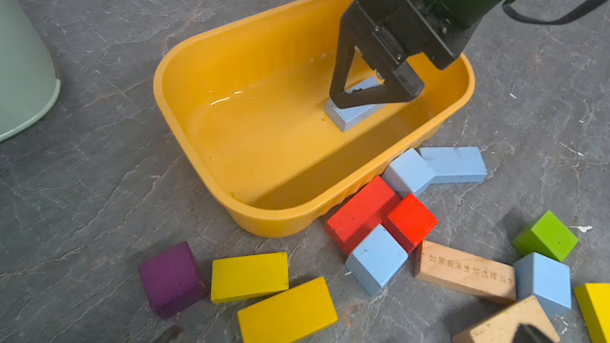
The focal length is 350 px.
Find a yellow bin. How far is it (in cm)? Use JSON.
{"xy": [240, 84], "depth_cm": 32.5}
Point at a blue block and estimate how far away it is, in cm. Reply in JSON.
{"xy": [378, 256], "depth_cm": 24.0}
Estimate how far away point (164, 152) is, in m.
0.286
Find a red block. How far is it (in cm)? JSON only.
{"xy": [375, 200], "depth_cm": 27.9}
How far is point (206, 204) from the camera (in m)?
0.269
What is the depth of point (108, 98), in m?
0.303
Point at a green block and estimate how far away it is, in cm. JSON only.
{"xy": [547, 237], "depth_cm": 27.3}
